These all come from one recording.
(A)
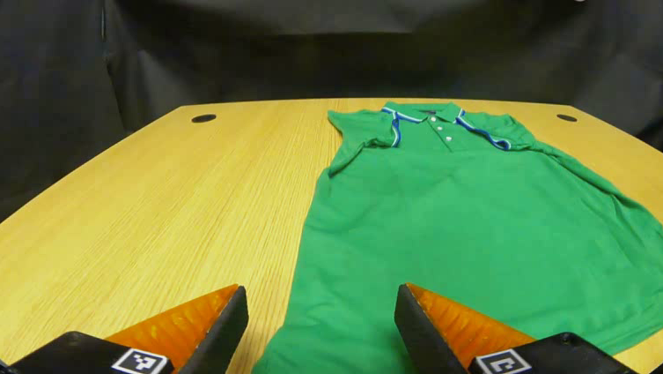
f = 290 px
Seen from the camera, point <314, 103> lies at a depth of 60 cm.
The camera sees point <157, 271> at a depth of 21 cm.
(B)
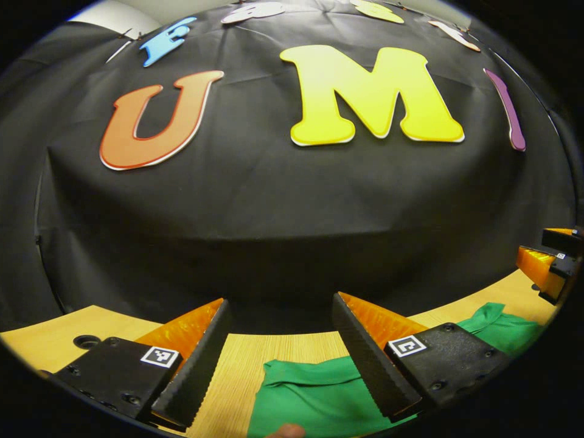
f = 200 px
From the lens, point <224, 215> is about 29 cm away.
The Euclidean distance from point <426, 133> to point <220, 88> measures 42 cm.
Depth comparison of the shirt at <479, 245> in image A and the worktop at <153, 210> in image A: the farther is the worktop.
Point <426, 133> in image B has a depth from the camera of 27 cm.
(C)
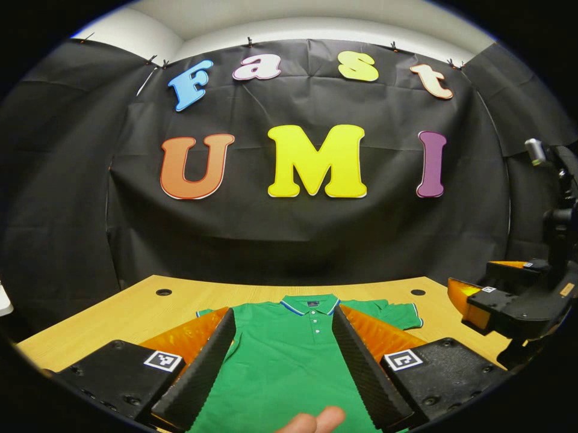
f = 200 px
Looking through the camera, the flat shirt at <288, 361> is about 26 cm away.
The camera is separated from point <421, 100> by 53 cm.
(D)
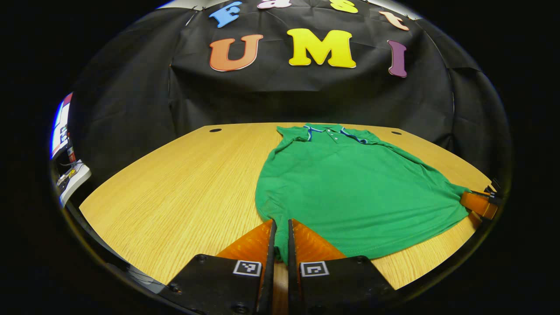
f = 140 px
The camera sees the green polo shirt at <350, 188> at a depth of 20 cm.
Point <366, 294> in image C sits 52 cm from the camera.
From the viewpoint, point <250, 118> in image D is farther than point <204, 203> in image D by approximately 53 cm.
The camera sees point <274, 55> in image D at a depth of 54 cm.
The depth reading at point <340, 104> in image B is 30 cm.
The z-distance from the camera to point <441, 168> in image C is 56 cm.
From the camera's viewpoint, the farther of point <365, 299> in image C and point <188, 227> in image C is point <188, 227> in image C.
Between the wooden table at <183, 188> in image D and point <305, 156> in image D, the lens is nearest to the wooden table at <183, 188> in image D.
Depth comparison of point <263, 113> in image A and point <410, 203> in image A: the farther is point <263, 113> in image A.
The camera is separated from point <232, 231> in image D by 14 cm.
